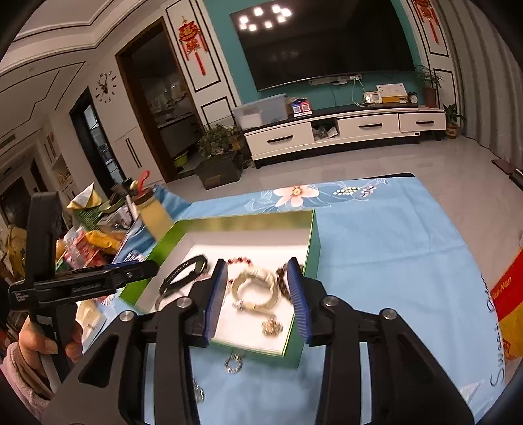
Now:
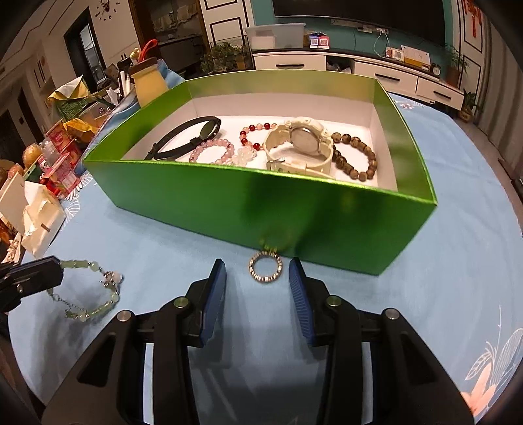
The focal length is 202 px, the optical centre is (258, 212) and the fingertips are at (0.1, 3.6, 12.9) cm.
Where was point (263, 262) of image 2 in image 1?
[232, 362]
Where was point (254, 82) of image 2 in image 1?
[230, 222]
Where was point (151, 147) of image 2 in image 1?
[163, 281]
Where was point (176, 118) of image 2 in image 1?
[177, 252]
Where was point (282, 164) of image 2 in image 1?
[241, 305]
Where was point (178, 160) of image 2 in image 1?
[182, 290]
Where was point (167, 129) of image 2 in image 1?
[172, 266]
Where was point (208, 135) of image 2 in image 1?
[200, 270]
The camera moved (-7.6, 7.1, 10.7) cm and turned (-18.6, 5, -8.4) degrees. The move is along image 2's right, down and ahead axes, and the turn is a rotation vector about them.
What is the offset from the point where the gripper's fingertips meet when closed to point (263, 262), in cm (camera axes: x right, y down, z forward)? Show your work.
Match in image 1: (232, 362)
Lens distortion: too large to triangulate
Depth ≈ 13.3 cm
Right of the camera = (x - centre x) * depth / focal length = (263 - 258) * 13.3 / 202 = 0.3 cm
Down from the camera = (y - centre y) * depth / focal length = (262 - 212) * 13.3 / 202 = 3.3 cm
From the fingertips = (right, down, depth) - fingertips = (0.3, 3.3, 13.3) - (0.1, 3.6, 12.9) = (0.2, -0.3, 0.4) cm
Between the fingers? yes
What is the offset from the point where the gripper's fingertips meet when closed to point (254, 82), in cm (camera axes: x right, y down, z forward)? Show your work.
Match in image 1: (230, 222)
Lens distortion: too large to triangulate
Depth ≈ 22.7 cm
Right of the camera ≈ -0.6 cm
Down from the camera ≈ -17.3 cm
From the fingertips = (right, down, depth) - fingertips = (-0.6, -17.3, 22.7) - (0.1, 3.6, 12.9) = (-0.7, -20.9, 9.8) cm
Between the fingers? no
